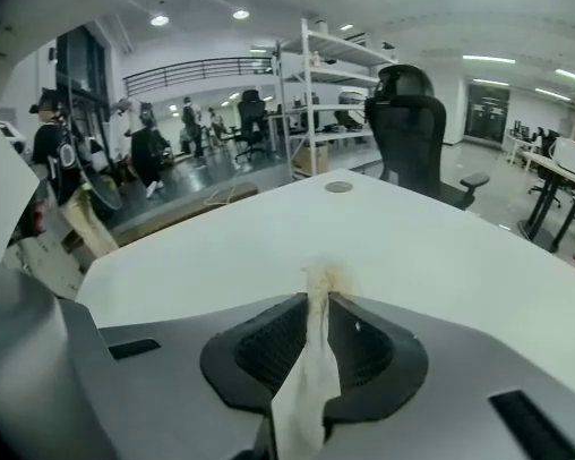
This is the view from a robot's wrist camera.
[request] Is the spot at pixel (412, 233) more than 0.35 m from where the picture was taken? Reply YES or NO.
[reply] NO
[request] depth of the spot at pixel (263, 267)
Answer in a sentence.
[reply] It's 0.2 m away.
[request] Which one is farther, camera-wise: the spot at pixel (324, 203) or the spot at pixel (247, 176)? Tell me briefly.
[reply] the spot at pixel (247, 176)
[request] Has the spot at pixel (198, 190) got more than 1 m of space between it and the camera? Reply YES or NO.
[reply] YES
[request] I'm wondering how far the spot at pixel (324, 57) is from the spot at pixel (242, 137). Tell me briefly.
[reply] Best guess: 1.9 m.
